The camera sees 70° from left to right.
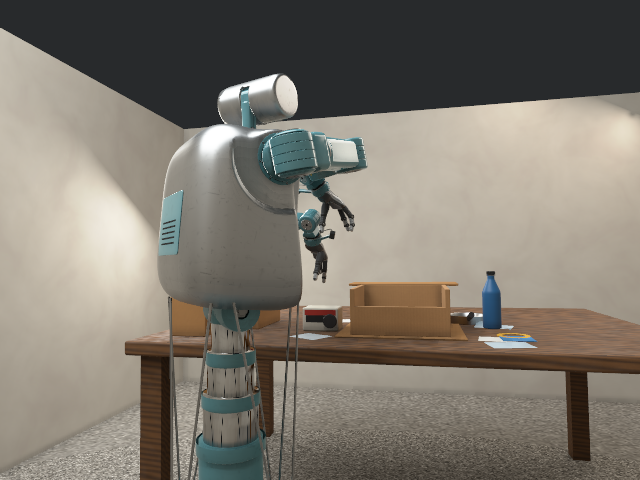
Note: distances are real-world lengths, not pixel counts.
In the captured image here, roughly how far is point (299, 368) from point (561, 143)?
2.649m

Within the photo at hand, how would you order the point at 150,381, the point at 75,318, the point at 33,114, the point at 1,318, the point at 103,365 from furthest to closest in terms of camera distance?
1. the point at 103,365
2. the point at 75,318
3. the point at 33,114
4. the point at 1,318
5. the point at 150,381

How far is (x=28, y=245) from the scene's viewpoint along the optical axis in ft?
7.958

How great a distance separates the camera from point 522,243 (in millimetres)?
3410

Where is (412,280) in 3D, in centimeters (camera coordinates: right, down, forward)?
(72.1, 31.6, 357.1)

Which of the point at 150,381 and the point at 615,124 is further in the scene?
the point at 615,124

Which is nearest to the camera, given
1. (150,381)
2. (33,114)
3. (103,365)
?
(150,381)

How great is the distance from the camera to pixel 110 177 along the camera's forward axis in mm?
3080

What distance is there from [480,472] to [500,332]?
942 mm

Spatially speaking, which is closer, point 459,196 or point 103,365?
point 103,365

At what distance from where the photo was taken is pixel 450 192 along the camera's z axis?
3.538 m

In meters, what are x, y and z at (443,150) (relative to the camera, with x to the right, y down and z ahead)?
(0.960, -0.696, 3.564)

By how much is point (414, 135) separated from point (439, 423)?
83.07 inches

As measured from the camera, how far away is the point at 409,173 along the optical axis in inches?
142.22

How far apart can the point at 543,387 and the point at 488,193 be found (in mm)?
1475

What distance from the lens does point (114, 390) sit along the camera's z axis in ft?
10.084

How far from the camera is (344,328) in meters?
1.760

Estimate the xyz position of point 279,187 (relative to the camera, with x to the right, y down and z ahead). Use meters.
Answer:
(-0.093, -0.121, 1.056)

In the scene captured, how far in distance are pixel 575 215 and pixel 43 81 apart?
3.559 m

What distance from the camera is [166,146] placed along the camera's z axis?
3771 mm

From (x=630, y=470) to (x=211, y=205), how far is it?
2411mm

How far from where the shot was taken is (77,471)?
2249 millimetres

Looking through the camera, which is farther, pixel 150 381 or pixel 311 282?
pixel 311 282
